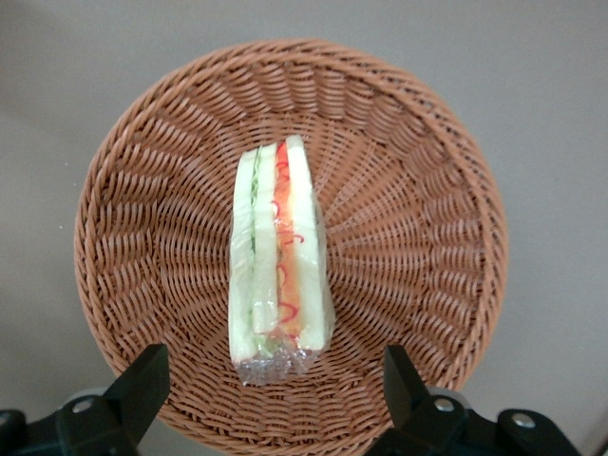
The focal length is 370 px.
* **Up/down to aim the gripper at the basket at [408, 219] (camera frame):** up
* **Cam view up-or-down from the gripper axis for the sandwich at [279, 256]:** up
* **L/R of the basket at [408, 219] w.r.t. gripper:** right
